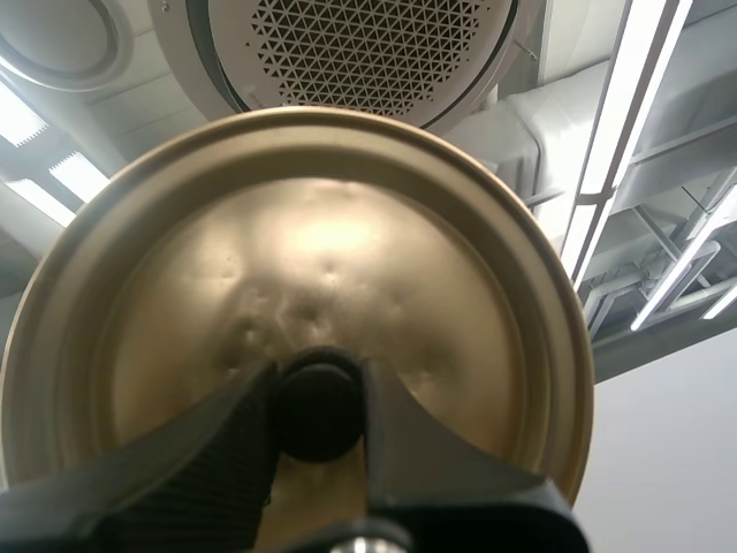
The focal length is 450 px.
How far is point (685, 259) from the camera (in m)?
3.58
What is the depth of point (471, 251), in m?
0.15
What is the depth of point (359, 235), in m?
0.15
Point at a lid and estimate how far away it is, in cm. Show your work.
Location: (278, 233)
Edges: (26, 292), (578, 307)
Size in pixels = √((578 - 26)² + (307 - 292)²) = 552 px
Physical size ≈ 16.9 cm
Distance = focal length × physical size / size in pixels = 450 × 16.9 / 552 = 13.8 cm
